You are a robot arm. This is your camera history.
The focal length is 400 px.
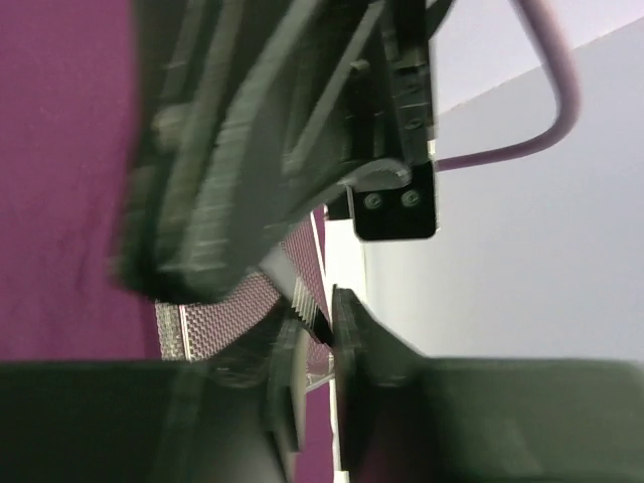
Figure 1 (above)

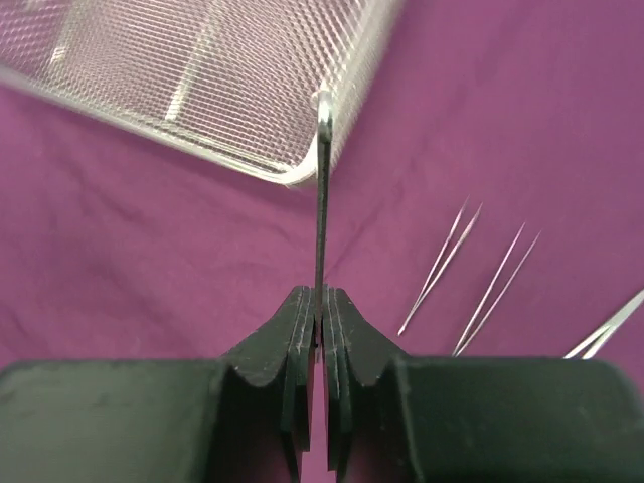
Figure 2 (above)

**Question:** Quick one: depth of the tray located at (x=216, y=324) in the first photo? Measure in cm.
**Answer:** roughly 51 centimeters

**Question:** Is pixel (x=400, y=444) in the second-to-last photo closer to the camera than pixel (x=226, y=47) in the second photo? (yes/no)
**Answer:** yes

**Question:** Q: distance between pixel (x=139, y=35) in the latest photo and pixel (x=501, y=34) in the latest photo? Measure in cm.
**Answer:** roughly 33 centimeters

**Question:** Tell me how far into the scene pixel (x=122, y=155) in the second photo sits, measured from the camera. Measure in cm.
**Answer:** roughly 37 centimeters

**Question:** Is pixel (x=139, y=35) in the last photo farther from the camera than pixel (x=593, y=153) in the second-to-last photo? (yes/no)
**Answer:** no

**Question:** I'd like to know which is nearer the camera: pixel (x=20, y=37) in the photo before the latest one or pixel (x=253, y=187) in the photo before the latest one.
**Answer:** pixel (x=253, y=187) in the photo before the latest one

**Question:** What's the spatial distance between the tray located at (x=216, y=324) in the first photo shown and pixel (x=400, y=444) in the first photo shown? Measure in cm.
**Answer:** roughly 50 centimeters

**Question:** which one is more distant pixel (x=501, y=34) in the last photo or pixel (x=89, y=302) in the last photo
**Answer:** pixel (x=89, y=302) in the last photo

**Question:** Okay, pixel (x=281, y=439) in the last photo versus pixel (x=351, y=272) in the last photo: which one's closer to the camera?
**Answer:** pixel (x=281, y=439) in the last photo

